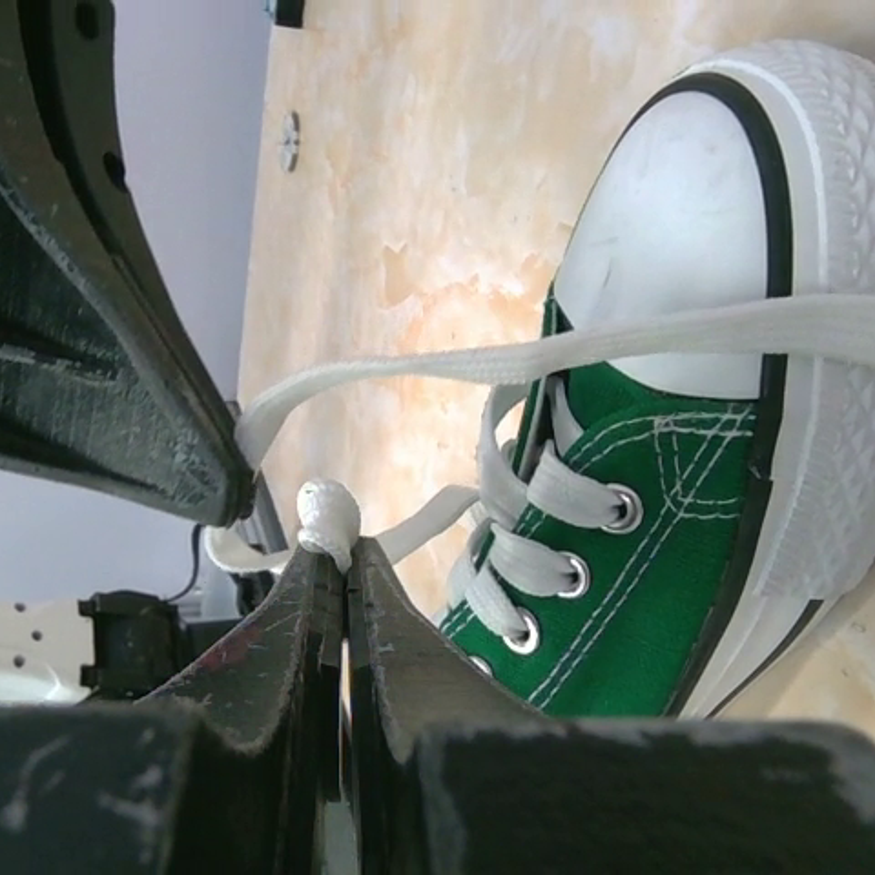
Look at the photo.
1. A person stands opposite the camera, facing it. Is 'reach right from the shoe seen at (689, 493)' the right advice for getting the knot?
Yes.
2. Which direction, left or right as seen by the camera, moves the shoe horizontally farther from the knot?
Right.
